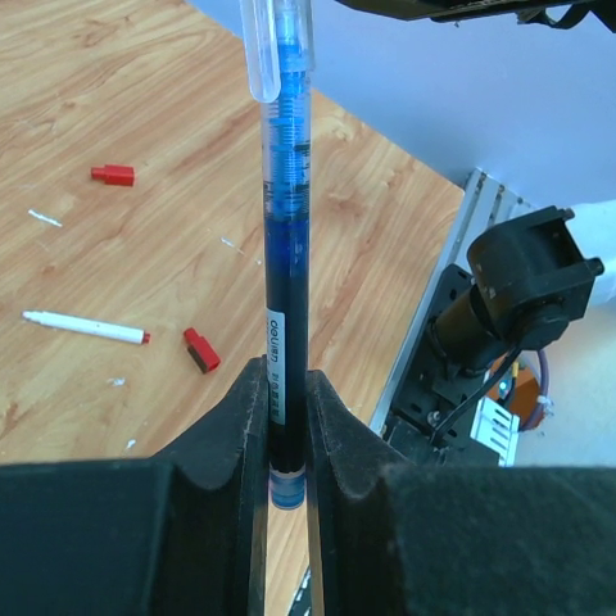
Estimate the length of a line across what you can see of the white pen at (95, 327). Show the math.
Real size ~ 8.4 cm
Endpoints: (22, 313), (149, 338)
Size in pixels = sqrt((149 - 22)**2 + (338 - 313)**2) = 129 px
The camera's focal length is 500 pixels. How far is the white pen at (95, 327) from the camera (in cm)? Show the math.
Distance = focal length * real size / size in pixels = 500 * 8.4 / 129 = 32.6 cm
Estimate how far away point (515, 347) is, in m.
0.371
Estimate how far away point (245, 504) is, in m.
0.081
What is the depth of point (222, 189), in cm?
46.6
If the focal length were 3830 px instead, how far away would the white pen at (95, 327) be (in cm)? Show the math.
Distance = focal length * real size / size in pixels = 3830 * 8.4 / 129 = 249.4 cm
